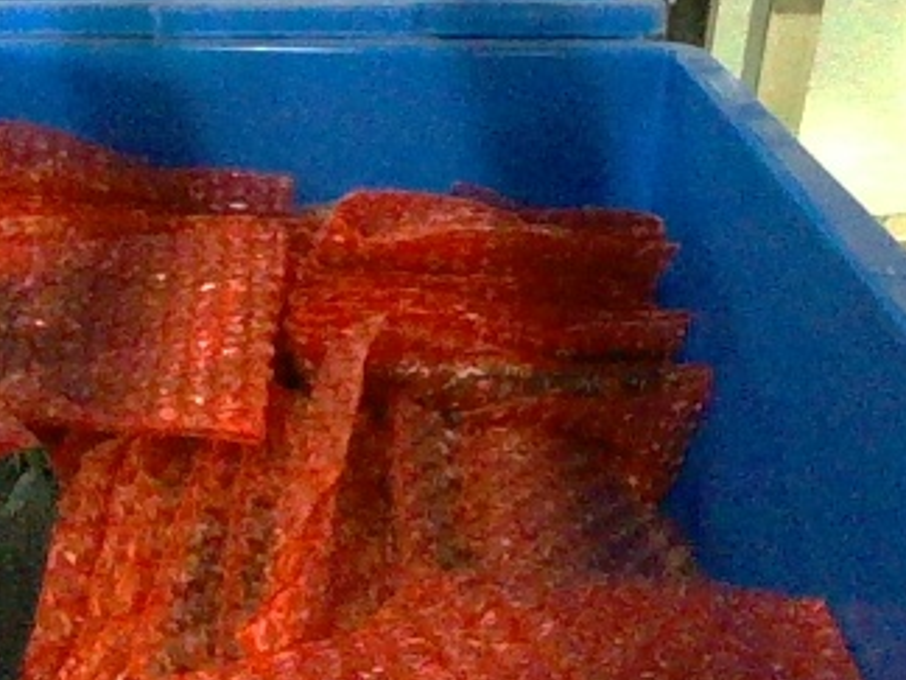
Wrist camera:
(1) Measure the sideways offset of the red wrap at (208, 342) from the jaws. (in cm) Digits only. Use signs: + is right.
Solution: -7.6
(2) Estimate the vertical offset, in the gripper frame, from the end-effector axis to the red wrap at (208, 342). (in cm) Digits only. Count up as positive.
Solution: -15.4
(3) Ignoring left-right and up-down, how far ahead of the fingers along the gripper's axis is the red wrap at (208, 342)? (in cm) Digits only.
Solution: 23.2
